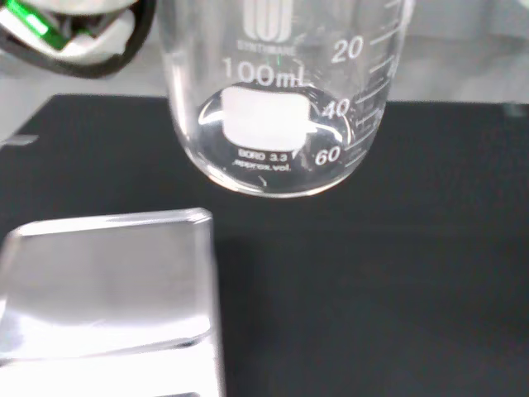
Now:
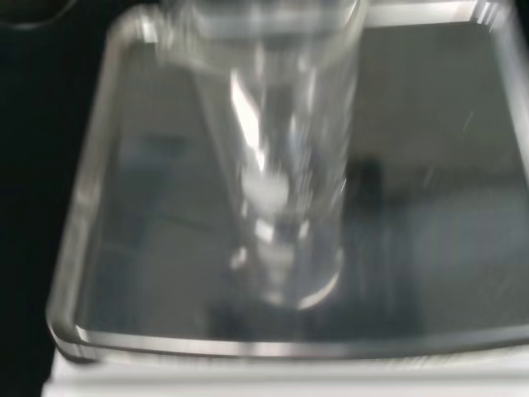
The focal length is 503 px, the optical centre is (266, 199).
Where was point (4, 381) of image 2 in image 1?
out of view
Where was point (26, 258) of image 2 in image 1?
out of view
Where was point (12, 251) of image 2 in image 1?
out of view
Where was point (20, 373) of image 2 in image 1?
out of view
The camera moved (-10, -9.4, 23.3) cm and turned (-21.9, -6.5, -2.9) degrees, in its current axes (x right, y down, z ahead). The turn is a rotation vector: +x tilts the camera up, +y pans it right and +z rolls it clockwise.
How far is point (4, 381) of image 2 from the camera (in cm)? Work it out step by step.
In image 1: out of view, so can't triangulate
Depth ~ 20.1 cm
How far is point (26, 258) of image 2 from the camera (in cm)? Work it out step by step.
In image 1: out of view, so can't triangulate
Depth ~ 22.3 cm
